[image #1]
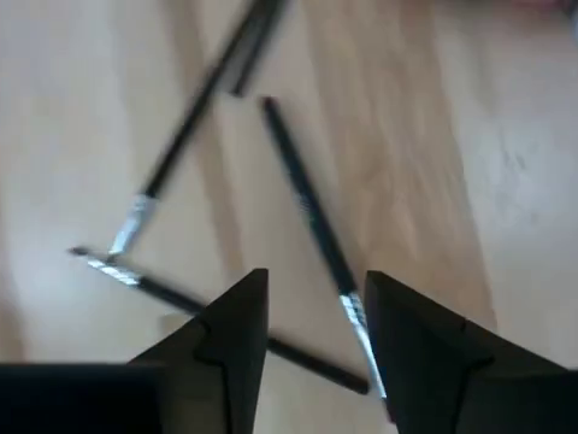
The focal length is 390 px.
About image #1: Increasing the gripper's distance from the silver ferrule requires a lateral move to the right.
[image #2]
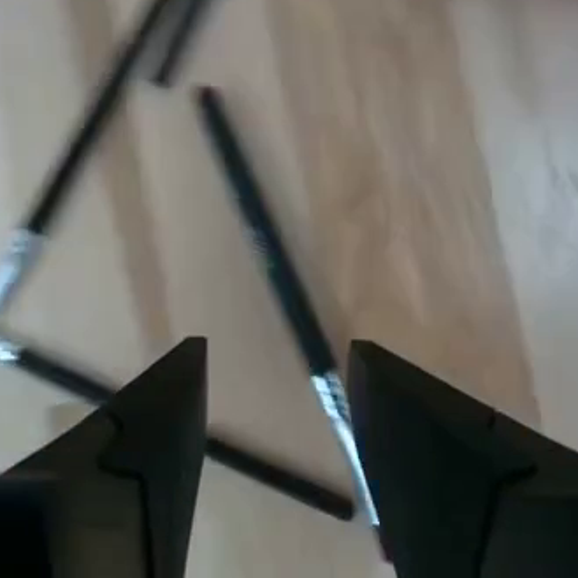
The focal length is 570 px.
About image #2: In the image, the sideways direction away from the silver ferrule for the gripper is right.
